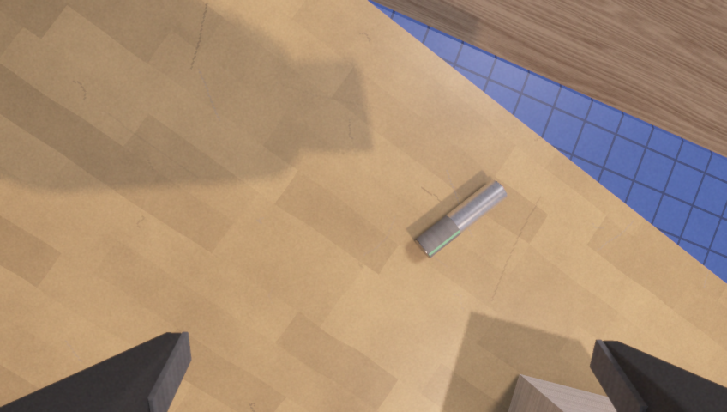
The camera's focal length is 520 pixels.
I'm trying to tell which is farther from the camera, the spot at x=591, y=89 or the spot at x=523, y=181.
spot at x=591, y=89
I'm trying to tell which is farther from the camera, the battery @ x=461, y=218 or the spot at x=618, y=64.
spot at x=618, y=64
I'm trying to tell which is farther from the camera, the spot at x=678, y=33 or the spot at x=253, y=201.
spot at x=678, y=33
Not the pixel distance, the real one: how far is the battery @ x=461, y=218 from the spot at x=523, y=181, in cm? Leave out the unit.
3.8
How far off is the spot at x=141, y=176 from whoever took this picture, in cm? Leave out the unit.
21.6
